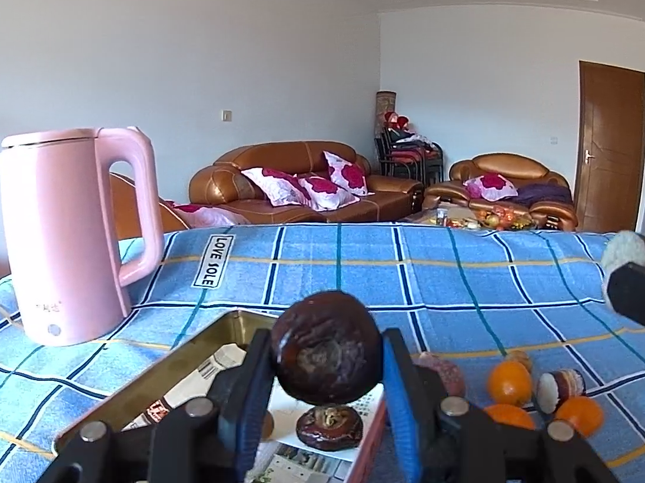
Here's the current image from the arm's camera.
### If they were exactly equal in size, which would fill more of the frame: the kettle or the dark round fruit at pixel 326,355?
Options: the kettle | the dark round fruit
the dark round fruit

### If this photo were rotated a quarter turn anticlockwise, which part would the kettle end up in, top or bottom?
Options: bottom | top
bottom

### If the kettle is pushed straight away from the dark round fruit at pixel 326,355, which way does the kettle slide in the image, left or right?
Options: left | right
left

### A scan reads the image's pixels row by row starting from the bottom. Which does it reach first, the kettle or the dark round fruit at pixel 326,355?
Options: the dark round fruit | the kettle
the dark round fruit

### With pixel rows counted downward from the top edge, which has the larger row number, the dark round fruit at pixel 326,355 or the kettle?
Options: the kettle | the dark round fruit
the dark round fruit

